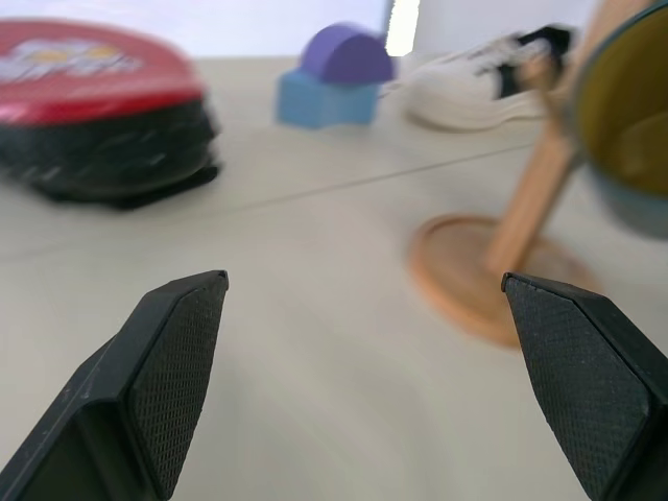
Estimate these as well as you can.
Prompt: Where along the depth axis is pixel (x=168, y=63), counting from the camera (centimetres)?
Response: 32.4 cm

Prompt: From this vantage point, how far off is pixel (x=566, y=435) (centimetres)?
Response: 7.6 cm

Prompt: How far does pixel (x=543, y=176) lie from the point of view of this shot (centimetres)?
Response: 21.8 cm

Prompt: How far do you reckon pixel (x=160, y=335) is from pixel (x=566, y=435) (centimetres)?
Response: 7.5 cm

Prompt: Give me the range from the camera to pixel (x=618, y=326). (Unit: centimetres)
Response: 6.9 cm

